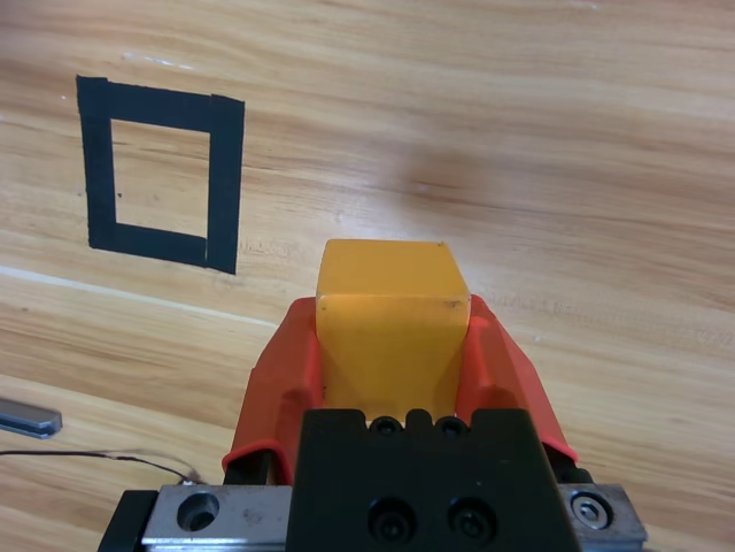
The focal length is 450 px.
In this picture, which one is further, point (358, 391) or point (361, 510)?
point (358, 391)

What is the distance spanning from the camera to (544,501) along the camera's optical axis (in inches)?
2.62

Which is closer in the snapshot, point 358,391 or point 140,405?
point 358,391

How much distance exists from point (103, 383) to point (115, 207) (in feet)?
0.447

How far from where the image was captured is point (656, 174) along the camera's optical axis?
0.226 metres

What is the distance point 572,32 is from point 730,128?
0.293ft

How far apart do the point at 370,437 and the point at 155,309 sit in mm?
266

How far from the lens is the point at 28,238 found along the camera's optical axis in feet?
0.980

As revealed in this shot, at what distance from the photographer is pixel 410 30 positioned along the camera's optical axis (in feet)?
0.728

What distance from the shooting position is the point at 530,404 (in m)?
0.097

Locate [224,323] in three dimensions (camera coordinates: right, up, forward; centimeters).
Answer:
(-9.4, -2.5, 29.6)

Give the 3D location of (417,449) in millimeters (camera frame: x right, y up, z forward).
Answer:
(8, -27, 75)

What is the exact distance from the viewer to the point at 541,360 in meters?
0.270

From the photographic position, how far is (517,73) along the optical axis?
0.221 metres

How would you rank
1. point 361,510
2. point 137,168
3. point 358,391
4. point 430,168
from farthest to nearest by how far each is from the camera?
point 137,168 → point 430,168 → point 358,391 → point 361,510

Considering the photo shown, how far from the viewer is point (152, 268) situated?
291 millimetres

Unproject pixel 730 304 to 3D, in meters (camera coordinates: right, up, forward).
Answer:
(0.198, -0.010, 0.242)

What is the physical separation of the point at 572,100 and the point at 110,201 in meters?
0.272

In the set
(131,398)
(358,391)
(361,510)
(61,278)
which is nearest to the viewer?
(361,510)

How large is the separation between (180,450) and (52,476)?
132mm

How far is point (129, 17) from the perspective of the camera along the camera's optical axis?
0.241m

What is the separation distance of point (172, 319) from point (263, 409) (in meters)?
0.232

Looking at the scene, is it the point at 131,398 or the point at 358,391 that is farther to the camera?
the point at 131,398
